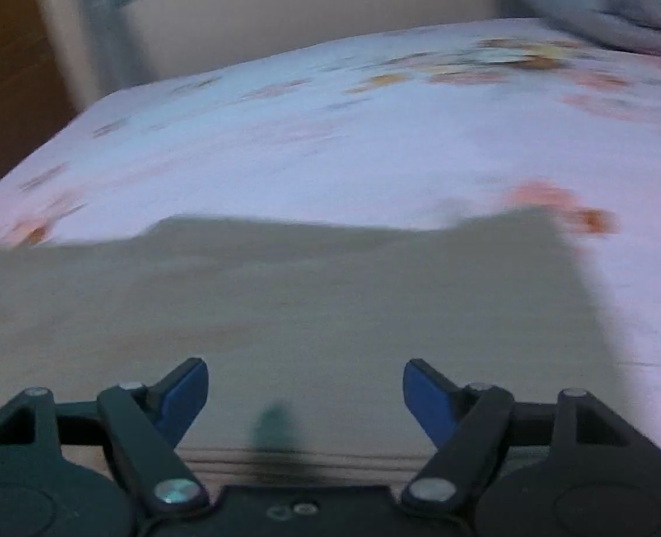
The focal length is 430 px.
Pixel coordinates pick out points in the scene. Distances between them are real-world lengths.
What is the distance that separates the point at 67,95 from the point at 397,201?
204.5cm

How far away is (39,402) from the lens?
2.87 inches

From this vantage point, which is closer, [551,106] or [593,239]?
[593,239]

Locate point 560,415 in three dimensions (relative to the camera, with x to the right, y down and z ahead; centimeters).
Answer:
(4.8, 3.0, 7.8)

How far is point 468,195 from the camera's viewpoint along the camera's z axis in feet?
1.128

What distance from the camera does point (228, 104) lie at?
2.500 ft

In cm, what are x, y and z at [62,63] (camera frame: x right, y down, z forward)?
(-125.3, -97.6, 160.9)

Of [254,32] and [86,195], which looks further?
[254,32]

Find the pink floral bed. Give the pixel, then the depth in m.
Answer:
(434, 143), 0.435 m

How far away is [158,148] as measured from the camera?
2.135 ft

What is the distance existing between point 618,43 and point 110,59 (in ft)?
5.800

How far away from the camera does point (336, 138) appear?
50.3cm

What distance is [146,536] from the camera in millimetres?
47

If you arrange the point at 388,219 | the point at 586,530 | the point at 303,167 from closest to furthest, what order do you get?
the point at 586,530, the point at 388,219, the point at 303,167

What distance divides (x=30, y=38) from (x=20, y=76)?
217 millimetres

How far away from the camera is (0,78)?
161.5 centimetres

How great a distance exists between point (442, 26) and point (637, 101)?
772 mm

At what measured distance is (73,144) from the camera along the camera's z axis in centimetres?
87.0
